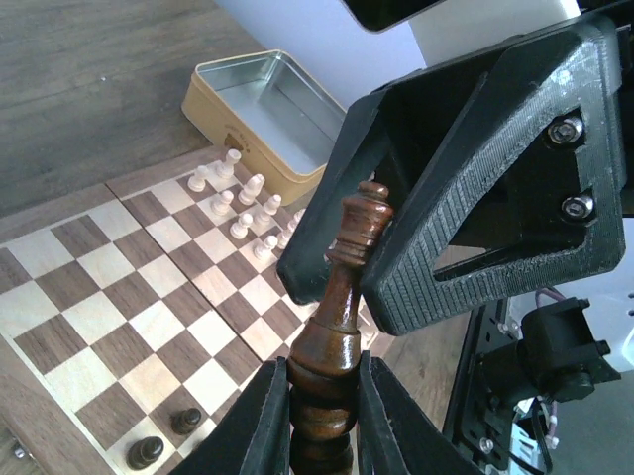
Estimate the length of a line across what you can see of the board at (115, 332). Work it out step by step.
Actual span ≈ 18.4 cm
Edge pixels: (46, 388), (233, 238)
Apparent span = sqrt((233 - 46)^2 + (388 - 238)^2) = 240 px
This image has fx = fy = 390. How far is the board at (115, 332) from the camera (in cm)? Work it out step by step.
Distance = focal length * actual span / apparent span = 390 * 18.4 / 240 = 29.9 cm
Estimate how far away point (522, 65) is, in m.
0.092
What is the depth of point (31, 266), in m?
0.270
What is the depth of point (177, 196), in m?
0.367
